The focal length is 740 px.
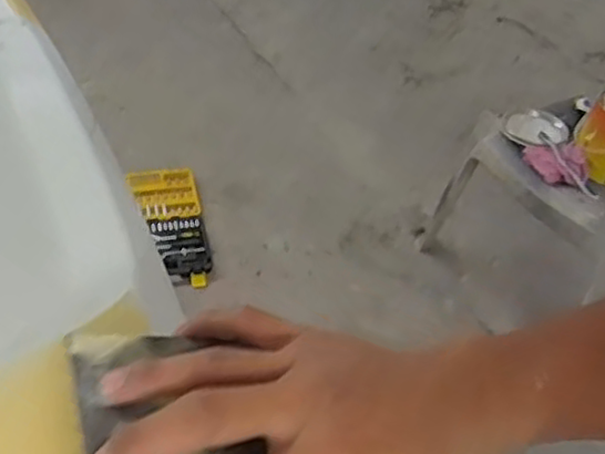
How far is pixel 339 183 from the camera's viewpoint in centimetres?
219.0

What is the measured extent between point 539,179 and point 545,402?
1411 mm

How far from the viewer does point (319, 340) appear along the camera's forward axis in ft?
1.113

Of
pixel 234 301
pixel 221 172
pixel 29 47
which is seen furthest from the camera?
pixel 221 172

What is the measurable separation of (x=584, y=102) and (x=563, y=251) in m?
0.469

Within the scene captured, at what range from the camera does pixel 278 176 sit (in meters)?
2.192

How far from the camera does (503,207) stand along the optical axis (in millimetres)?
2204

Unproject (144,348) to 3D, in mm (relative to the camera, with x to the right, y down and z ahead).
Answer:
(-75, 57, 346)

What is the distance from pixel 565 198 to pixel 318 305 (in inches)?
25.00

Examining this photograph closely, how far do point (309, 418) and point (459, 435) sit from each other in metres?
0.070

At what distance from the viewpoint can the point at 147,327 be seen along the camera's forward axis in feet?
1.370

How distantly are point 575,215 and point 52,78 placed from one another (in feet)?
4.312

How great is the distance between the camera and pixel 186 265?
194.7 cm

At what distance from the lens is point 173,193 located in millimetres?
2134

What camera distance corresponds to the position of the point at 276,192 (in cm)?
221.4

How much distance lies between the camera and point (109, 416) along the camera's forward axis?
31.4cm

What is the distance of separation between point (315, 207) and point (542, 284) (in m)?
0.659

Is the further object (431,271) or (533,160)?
(431,271)

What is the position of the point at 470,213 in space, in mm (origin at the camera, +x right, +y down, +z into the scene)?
(497, -44, 2243)

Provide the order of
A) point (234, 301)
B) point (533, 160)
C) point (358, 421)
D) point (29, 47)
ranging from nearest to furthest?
point (358, 421) → point (29, 47) → point (533, 160) → point (234, 301)

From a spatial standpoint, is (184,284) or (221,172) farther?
(221,172)

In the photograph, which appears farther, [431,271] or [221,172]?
[221,172]

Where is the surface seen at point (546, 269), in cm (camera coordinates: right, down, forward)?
(64.1, 11.0, 201.1)
